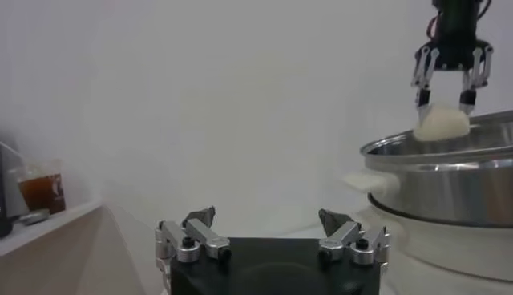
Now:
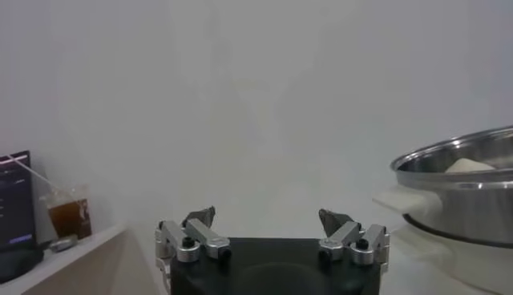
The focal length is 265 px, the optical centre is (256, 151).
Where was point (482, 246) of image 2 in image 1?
[433, 224]
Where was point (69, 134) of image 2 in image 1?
[41, 106]
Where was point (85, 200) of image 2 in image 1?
[58, 175]
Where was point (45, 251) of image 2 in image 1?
[14, 224]
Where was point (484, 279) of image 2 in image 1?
[432, 254]
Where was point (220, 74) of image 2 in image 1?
[202, 52]
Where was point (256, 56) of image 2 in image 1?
[240, 36]
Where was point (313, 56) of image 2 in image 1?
[297, 39]
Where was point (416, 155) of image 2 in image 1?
[386, 141]
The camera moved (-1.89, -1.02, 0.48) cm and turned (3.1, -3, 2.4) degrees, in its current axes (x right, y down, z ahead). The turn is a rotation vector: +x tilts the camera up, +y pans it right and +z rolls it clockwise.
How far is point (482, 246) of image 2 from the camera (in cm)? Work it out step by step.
In image 1: (433, 224)
Lens distortion: small
With the camera's turn undone = (433, 224) rotated by (-3.1, 3, -2.4) degrees = (460, 235)
Parallax in x = 460 - 482 = -22 px
Pixels from centre = 460 - 256 = 204 px
Depth = (focal length * move right - pixels from centre * move ahead) / parallax = (265 * (-1.89) - 204 * 0.48) / (-22) = (-500.85 - 97.92) / (-22) = -598.77 / (-22) = 27.2 cm
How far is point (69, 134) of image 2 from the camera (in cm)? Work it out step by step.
In image 1: (41, 106)
Lens distortion: small
With the camera's turn undone = (41, 106) rotated by (-3.1, 3, -2.4) degrees = (63, 130)
Parallax in x = 63 - 69 = -6 px, too small to triangulate
Estimated depth ~ 70.7 cm
